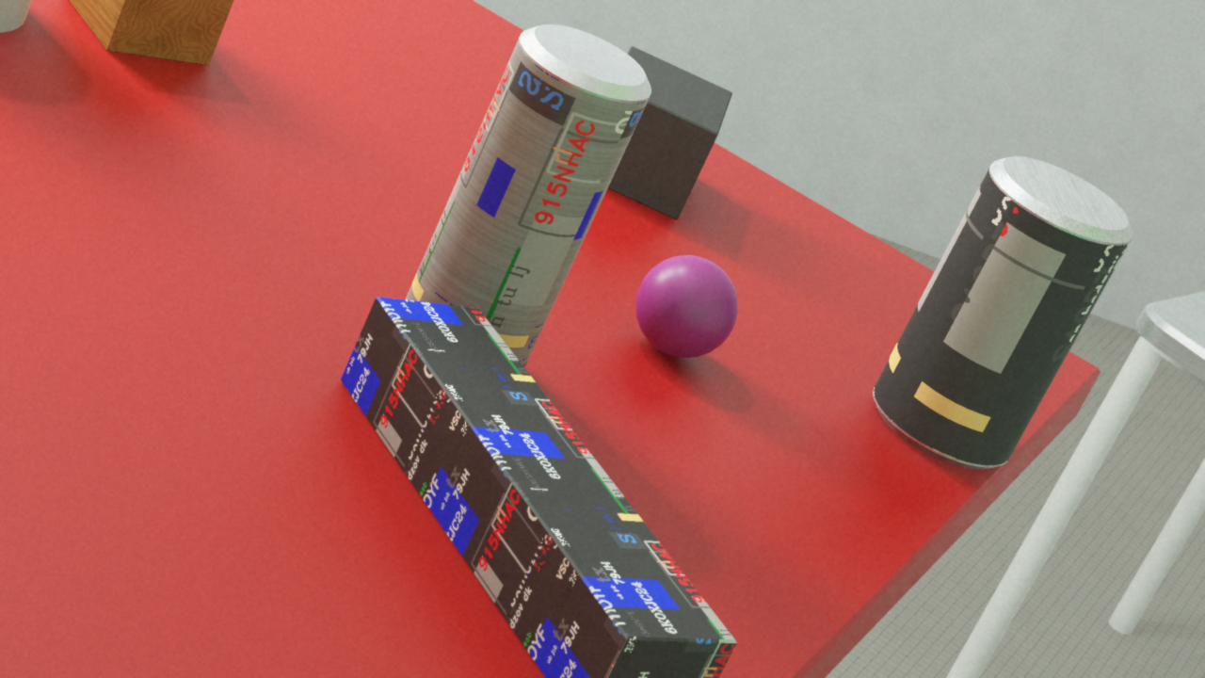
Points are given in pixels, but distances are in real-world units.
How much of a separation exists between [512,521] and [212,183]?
267mm

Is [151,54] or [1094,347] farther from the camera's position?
[1094,347]

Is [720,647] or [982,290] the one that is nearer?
[720,647]

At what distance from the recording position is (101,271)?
101.9 cm

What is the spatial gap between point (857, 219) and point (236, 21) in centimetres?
259.3

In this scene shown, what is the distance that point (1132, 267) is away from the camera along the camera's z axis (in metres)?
3.891

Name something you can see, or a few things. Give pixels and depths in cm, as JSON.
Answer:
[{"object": "box", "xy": [669, 137], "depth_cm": 127.8}, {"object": "ball", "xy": [686, 306], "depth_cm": 113.4}]

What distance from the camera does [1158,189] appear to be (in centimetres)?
383.7

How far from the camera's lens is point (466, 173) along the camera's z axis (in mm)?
1039

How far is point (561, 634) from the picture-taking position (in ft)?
2.941

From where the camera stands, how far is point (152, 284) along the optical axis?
102.6 cm

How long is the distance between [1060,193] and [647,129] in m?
0.214

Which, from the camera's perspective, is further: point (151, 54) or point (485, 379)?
point (151, 54)

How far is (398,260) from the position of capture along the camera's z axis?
113.2cm

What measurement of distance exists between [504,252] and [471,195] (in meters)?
0.025

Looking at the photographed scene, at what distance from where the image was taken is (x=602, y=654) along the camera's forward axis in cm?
87.8

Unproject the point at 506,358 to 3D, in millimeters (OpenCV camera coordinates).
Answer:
(-35, 7, 1005)

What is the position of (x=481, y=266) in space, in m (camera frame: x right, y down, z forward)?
(-0.045, -0.027, 1.036)
